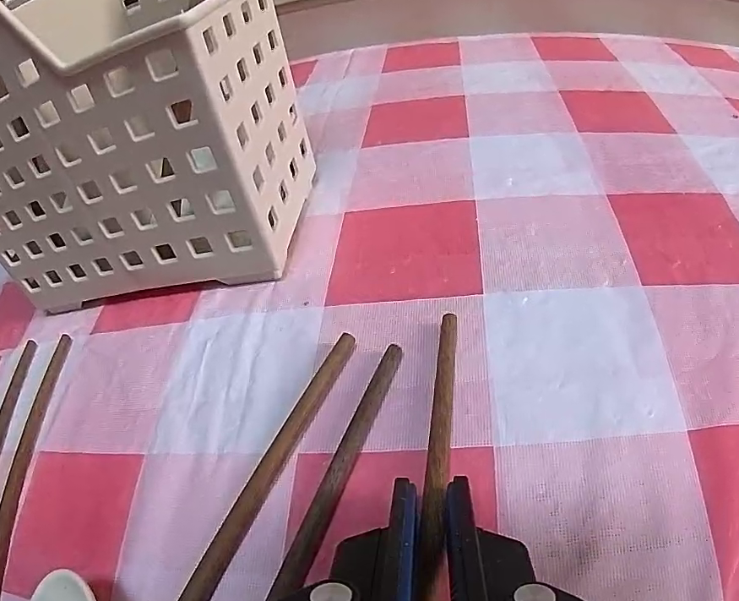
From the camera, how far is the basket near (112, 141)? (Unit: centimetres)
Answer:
16
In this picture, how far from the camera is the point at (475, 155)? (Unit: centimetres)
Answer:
24
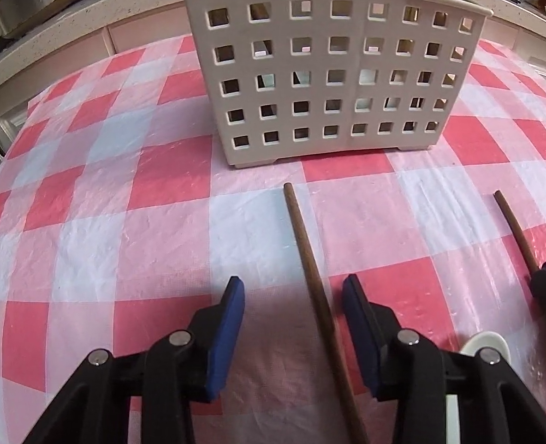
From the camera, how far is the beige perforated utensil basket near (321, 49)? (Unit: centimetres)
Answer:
11
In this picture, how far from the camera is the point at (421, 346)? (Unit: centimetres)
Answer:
7
